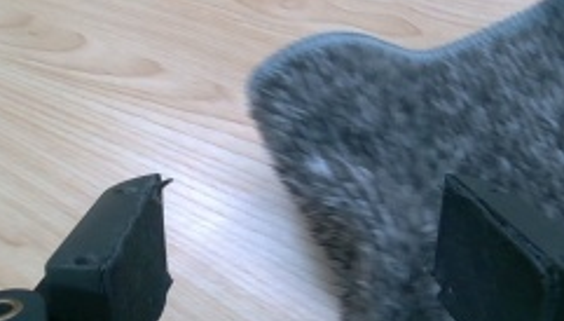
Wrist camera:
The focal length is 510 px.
Determine whether pixel (452, 31) is located at a distance greater than 30 cm from the camera. Yes or no?
Answer:
No
Camera-wise, pixel (420, 17) or pixel (328, 308), which is closer?
Answer:
Pixel (328, 308)
pixel (207, 118) or pixel (375, 312) nearer to camera
Answer:
Pixel (375, 312)
Measured from the camera, is pixel (242, 169) farther than pixel (186, 33)? Yes or no?
Answer:
No
how far is it pixel (242, 169) to pixel (420, 17)
Use cm.
Answer:
10 cm
